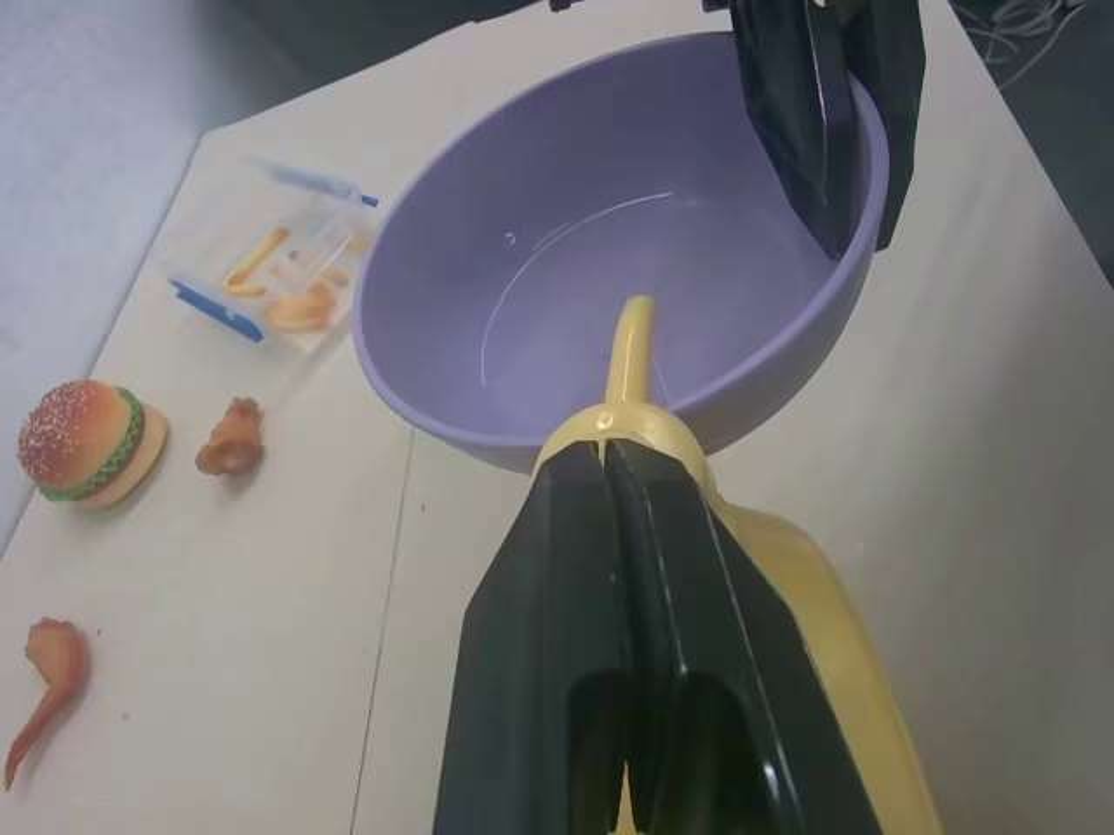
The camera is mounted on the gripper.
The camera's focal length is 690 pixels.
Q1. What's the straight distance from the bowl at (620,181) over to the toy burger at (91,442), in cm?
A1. 42.2 centimetres.

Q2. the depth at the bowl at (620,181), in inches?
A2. 8.3 inches.

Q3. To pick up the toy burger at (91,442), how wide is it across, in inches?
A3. 3.6 inches.

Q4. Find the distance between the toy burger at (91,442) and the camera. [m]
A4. 0.457 metres.

